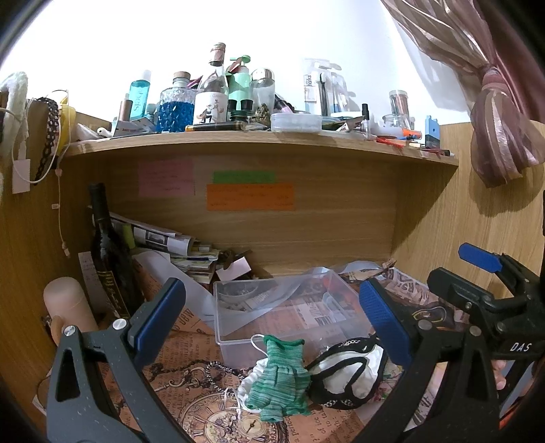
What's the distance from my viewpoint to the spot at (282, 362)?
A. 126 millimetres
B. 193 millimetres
B

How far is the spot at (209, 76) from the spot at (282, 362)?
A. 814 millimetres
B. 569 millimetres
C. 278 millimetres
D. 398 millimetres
D

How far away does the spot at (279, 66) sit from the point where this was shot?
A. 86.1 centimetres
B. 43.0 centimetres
B

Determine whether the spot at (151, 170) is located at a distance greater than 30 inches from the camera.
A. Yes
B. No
B

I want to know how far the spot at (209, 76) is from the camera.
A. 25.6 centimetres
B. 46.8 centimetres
A

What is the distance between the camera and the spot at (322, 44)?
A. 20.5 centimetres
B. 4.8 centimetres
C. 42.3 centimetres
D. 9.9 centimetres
C

